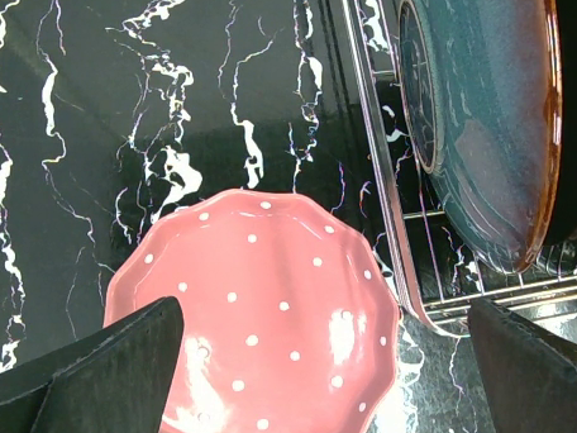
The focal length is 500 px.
Report the depth value at the spot at (77, 184). Round it. 15 inches
distance from camera to the spot at (394, 304)? Round it. 13 inches
Which is closest to the camera between the spot at (438, 139) and the spot at (162, 429)? the spot at (438, 139)
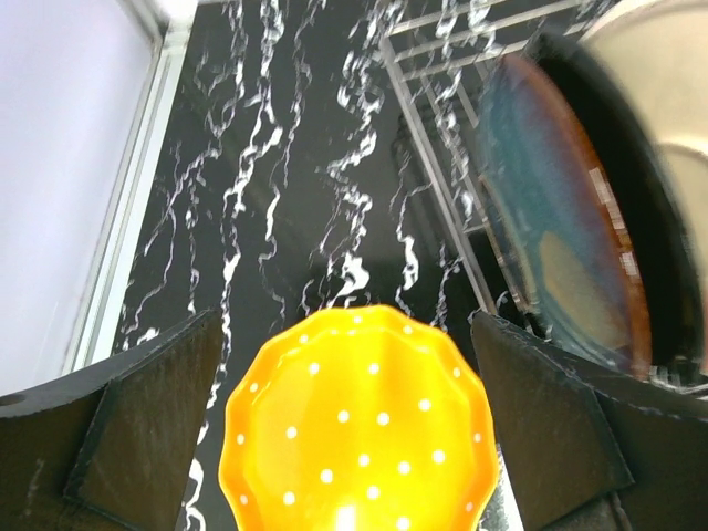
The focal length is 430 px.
Report the depth value at the spot at (645, 319). Round it. 7 inches
distance from camera to the spot at (159, 54)? Round it. 24 inches
Which is closest to the camera between the spot at (387, 201) and the spot at (440, 31)? the spot at (387, 201)
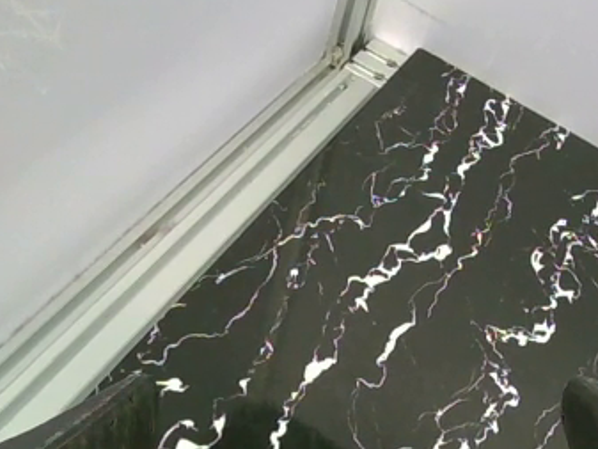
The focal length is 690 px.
Report the depth value at the spot at (245, 428). Round it. 18 inches
distance from camera to the spot at (15, 364)? Round it. 19 inches
Which is closest to the camera between the spot at (488, 105) and the spot at (284, 169)? the spot at (284, 169)
